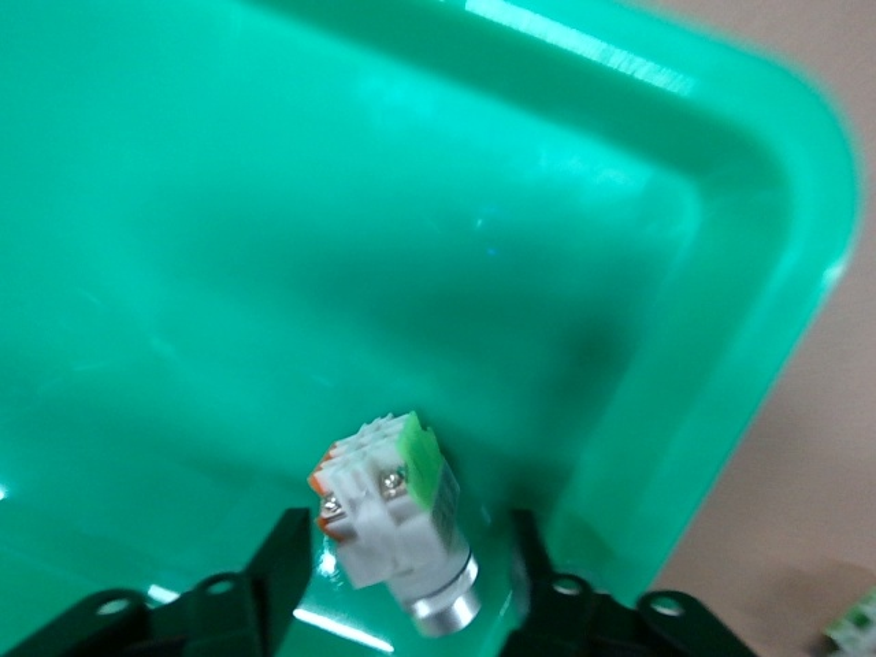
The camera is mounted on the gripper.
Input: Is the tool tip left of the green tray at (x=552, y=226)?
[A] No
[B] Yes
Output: B
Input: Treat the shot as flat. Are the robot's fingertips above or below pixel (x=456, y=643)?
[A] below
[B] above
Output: B
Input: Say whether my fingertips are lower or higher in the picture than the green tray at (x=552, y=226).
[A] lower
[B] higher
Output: A
